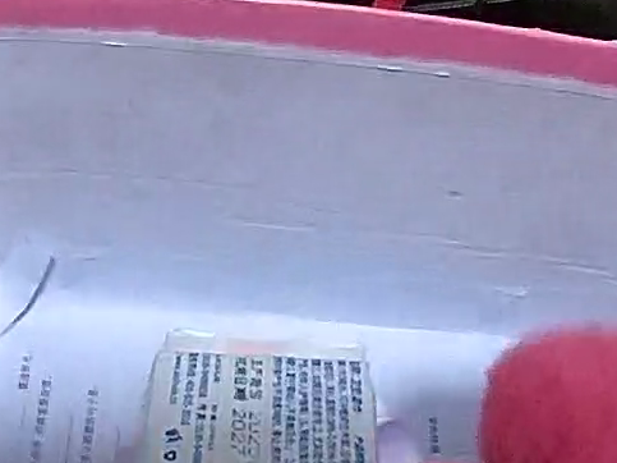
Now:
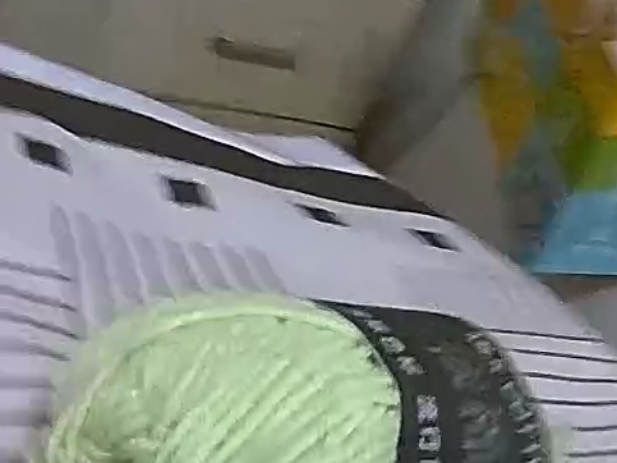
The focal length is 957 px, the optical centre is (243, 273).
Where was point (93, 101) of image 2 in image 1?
out of view
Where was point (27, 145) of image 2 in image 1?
out of view
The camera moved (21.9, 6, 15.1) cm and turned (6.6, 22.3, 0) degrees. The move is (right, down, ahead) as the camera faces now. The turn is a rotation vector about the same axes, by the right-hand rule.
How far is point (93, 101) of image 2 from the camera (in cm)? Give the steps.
Match in image 1: out of view, so can't triangulate
Estimated depth ≈ 36.5 cm
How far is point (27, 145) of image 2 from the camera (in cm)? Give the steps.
Match in image 1: out of view, so can't triangulate
Estimated depth ≈ 30.8 cm
